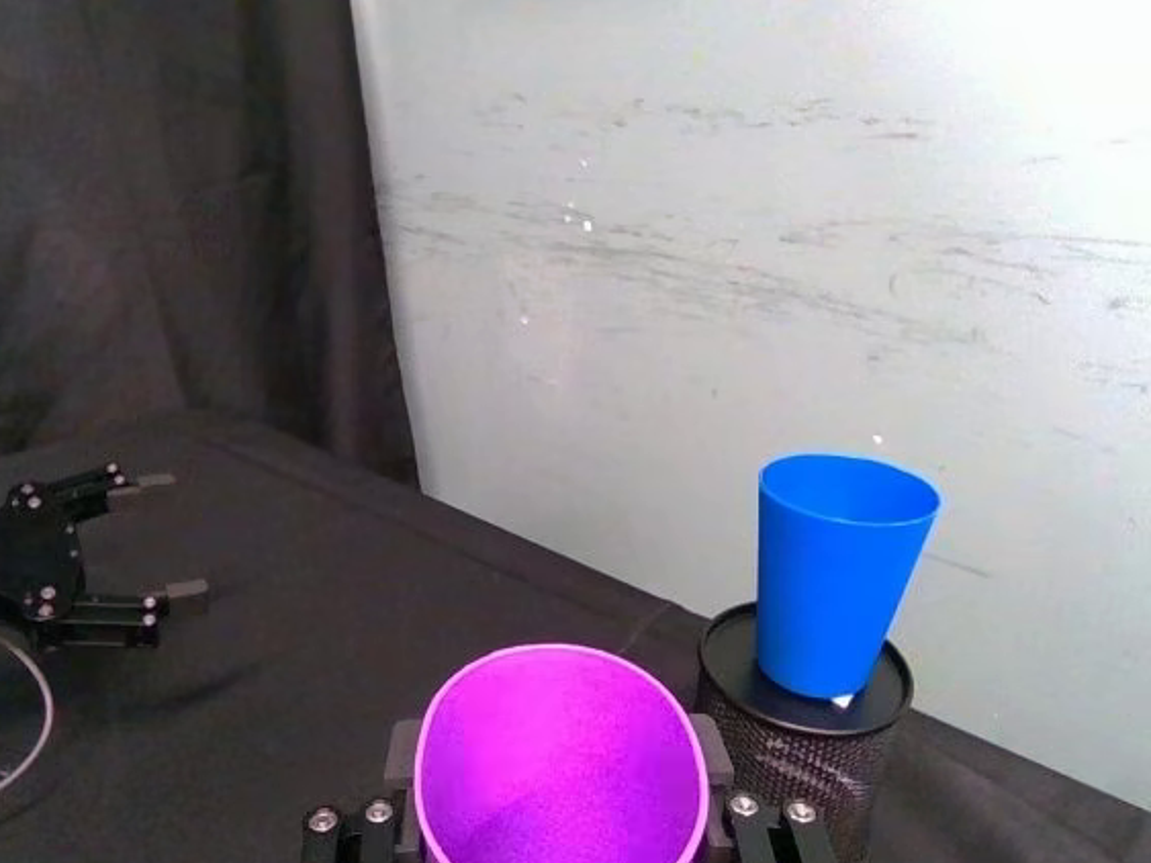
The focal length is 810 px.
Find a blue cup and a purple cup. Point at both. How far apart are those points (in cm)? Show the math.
Blue cup: at (820, 557), depth ≈ 28.3 cm
Purple cup: at (563, 792), depth ≈ 16.9 cm
Offset in the image plane ≈ 10.8 cm
Depth offset = 28.3 - 16.9 = 11.4 cm
Distance = √(offset in the image plane² + depth offset²) = √(10.8² + 11.4²) = 15.7 cm
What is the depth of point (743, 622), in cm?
36.1
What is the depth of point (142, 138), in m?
0.760
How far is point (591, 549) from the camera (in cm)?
97.0
